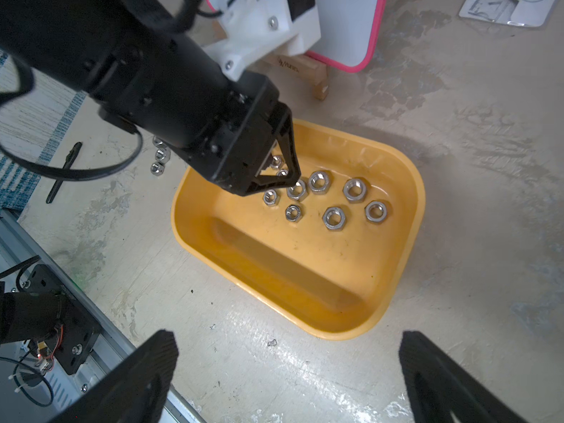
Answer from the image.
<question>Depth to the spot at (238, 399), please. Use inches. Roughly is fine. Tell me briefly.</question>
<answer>Along the camera's viewing axis, the spot at (238, 399) is 11 inches out.</answer>
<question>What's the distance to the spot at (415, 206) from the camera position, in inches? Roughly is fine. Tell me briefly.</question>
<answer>From the lens, the spot at (415, 206) is about 8 inches away.</answer>
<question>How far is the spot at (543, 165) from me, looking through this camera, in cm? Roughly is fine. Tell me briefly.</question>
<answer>The distance from the camera to the spot at (543, 165) is 22 centimeters.</answer>
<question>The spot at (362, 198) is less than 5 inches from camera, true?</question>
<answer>No</answer>
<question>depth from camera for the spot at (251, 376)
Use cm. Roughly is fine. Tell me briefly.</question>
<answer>The spot at (251, 376) lies at roughly 27 centimeters from the camera.</answer>
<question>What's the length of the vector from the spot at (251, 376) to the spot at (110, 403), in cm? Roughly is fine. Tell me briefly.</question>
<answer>Measured in 3D, the distance from the spot at (251, 376) to the spot at (110, 403) is 24 centimeters.</answer>
